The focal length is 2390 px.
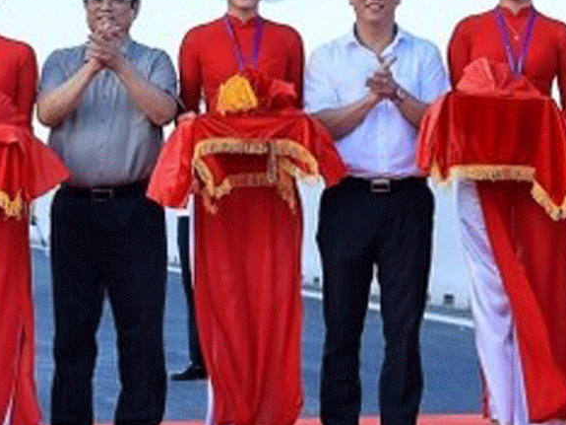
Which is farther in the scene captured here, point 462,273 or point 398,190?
point 462,273

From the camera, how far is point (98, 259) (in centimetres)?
766

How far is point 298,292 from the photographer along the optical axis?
7729 mm

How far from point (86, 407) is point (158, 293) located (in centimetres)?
43

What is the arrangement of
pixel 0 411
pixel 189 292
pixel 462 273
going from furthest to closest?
pixel 462 273, pixel 189 292, pixel 0 411

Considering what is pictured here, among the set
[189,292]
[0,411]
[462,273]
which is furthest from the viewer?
[462,273]

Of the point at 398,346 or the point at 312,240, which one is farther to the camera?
the point at 312,240

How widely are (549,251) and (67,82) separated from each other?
5.39 feet

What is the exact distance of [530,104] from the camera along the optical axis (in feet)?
24.7

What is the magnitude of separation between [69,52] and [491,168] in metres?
1.38

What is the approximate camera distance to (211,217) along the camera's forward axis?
768 cm

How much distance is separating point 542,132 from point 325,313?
92cm

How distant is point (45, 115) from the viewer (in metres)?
7.53

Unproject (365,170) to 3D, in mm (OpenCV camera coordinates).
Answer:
(263, -135, 7667)

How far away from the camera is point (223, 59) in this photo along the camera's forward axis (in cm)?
761

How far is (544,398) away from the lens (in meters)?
7.66

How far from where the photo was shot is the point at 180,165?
7.33 m

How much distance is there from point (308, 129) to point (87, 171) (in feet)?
2.40

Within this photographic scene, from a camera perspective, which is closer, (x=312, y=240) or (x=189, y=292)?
(x=189, y=292)

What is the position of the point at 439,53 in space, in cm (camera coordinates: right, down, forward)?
(51, -51, 779)

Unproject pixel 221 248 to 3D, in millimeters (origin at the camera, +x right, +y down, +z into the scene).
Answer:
(-195, 117, 7679)

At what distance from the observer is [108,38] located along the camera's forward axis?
7376 millimetres

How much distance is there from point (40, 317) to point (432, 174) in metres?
16.9
